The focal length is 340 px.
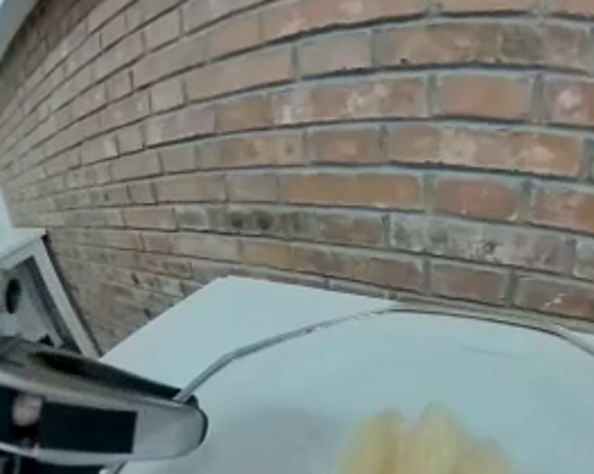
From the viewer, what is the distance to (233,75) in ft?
1.836

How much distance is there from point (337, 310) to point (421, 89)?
27.8 centimetres

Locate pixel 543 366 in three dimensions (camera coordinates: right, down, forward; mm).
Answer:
(202, 104, 220)

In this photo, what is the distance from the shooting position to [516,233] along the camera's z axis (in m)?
0.359

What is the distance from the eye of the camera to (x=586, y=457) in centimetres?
13.5

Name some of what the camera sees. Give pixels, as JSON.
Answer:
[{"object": "thin yellow sponge", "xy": [421, 454]}]

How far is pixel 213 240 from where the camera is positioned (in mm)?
723

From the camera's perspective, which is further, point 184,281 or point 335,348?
point 184,281

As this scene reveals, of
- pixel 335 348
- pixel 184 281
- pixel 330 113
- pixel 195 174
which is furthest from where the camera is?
pixel 184 281

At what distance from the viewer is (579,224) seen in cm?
30.7

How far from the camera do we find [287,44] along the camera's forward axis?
0.484 metres

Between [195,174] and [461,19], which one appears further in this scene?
[195,174]

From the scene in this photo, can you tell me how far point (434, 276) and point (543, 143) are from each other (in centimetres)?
22.5

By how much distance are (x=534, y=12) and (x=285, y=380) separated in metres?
0.446

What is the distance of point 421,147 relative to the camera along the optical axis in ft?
1.341

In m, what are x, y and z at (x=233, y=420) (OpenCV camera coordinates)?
(-0.059, 0.143, 0.260)

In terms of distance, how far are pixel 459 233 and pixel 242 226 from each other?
1.283ft

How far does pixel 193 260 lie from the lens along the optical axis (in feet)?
2.609
